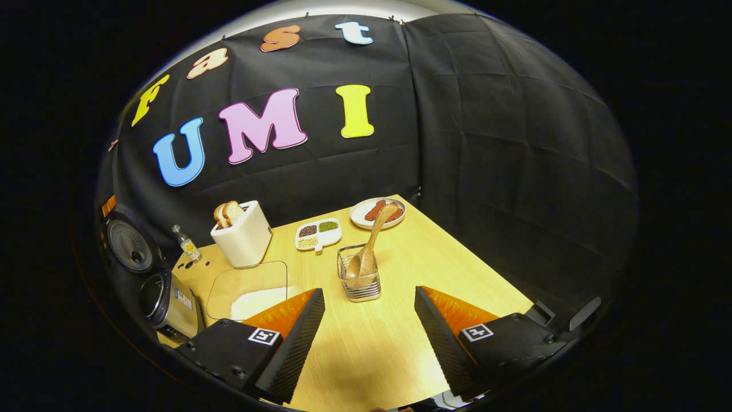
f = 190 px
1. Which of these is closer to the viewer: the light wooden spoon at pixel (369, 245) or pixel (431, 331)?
pixel (431, 331)
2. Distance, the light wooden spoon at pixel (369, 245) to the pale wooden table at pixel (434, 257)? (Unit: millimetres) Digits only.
196
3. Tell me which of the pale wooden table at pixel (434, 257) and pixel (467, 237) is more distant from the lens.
pixel (467, 237)
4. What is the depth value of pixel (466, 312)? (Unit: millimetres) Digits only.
84
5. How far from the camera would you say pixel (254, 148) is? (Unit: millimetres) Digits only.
607
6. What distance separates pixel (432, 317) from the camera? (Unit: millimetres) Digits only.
91
